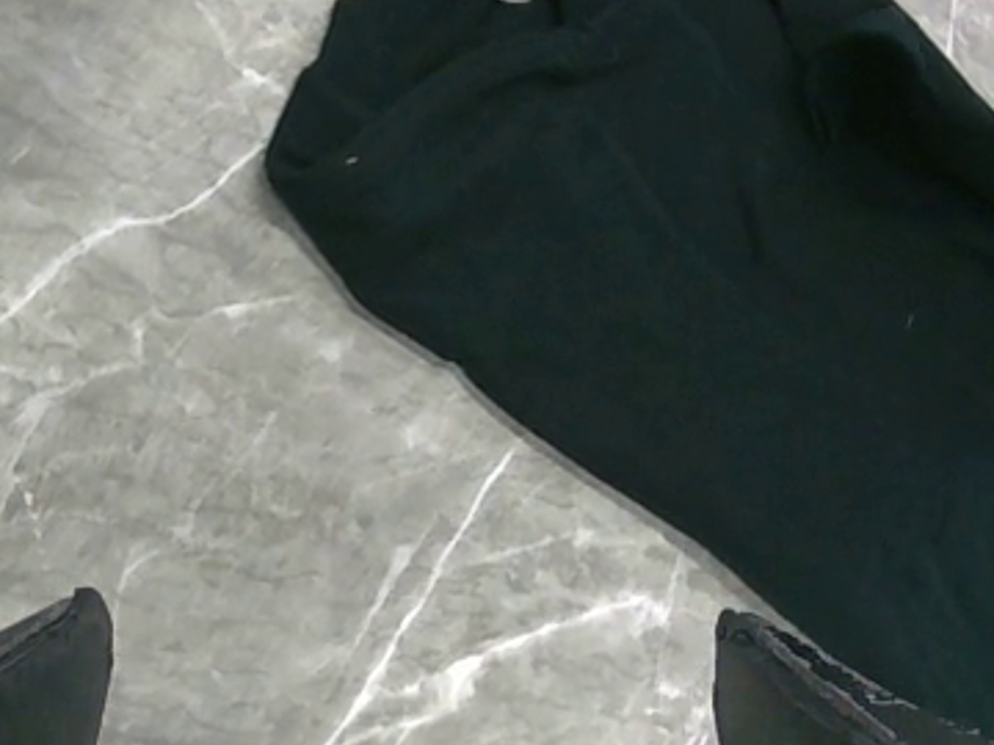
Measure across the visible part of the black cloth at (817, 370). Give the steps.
Physical size ≈ 19.8 cm
Edges: (705, 548), (985, 105)
Size in pixels = √((985 - 705)² + (548 - 105)²) = 524 px
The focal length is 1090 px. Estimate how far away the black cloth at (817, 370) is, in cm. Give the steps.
Depth = focal length × physical size / size in pixels = 1090 × 19.8 / 524 = 41.2 cm
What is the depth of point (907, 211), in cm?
44.1
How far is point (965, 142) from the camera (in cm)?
40.3
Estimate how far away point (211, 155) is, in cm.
29.8
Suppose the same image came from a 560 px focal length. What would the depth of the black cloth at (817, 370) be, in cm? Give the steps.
Depth = focal length × physical size / size in pixels = 560 × 19.8 / 524 = 21.2 cm
